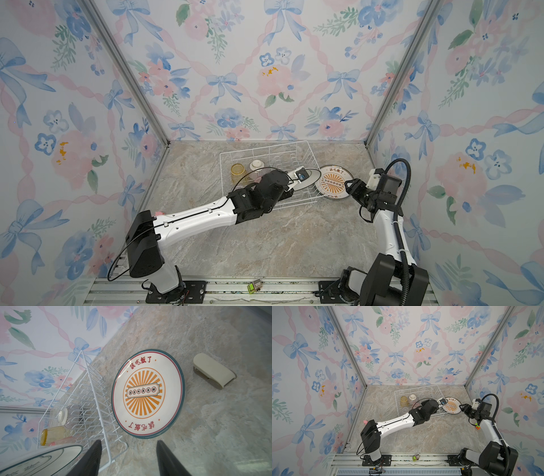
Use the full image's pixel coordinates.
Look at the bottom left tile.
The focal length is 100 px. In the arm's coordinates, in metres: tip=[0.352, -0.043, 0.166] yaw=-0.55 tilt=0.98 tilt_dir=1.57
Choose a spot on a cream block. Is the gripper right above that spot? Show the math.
Cream block: at (213, 372)
Spot straight below the gripper: (171, 433)
Gap right in the image ≈ 0.090 m
Gap up in the image ≈ 0.094 m
Image right, in the arm's axes = (cos(yaw), sin(yaw)) = (cos(-0.55), sin(-0.55)) = (0.853, -0.523)
Image up, in the arm's axes = (-sin(yaw), cos(yaw)) = (0.523, 0.853)
Move = gap right × image right + gap up × image up = 0.090 × (0.853, -0.523) + 0.094 × (0.523, 0.853) = (0.126, 0.033) m
Goal = tip + move = (0.352, -0.043) + (0.126, 0.033) = (0.478, -0.010) m
Length of the move = √(0.126² + 0.033²) = 0.130 m
Lined up (within 0.02 m)? 0.130 ≥ 0.02, so no
